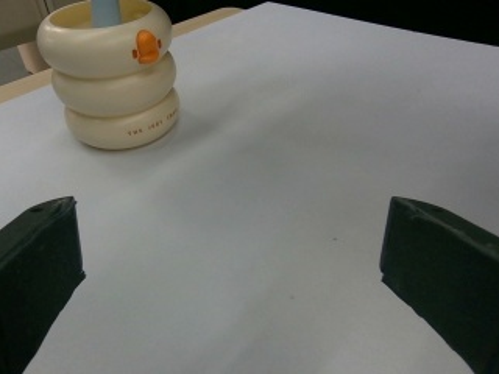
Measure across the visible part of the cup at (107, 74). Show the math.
Real span ≈ 9.7 cm
Edges: (52, 81), (175, 67)
Span in pixels = √((175 − 52)² + (81 − 67)²) = 124 px
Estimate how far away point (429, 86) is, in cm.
35.6
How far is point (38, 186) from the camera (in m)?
0.270
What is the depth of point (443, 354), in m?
0.166
